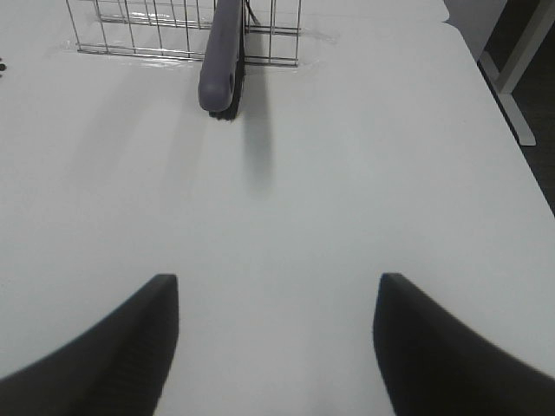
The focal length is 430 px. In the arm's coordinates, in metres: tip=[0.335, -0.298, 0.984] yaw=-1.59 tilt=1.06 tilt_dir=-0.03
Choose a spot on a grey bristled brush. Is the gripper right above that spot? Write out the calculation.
Grey bristled brush: at (221, 60)
Going straight down, the gripper lands: below the picture
Gap right in the picture ≈ -0.041 m
Gap up in the picture ≈ 0.278 m
Picture right, in the arm's axes = (cos(yaw), sin(yaw)) = (cos(-1.59), sin(-1.59)) = (-0.019, -1.000)
Picture up, in the arm's axes = (-sin(yaw), cos(yaw)) = (1.000, -0.019)
Move = gap right × picture right + gap up × picture up = -0.041 × (-0.019, -1.000) + 0.278 × (1.000, -0.019) = (0.279, 0.036) m
Target = tip + move = (0.335, -0.298) + (0.279, 0.036) = (0.614, -0.262) m
Distance to move = √(0.279² + 0.036²) = 0.281 m
Lined up (within 0.02 m)? 0.281 ≥ 0.02, so no
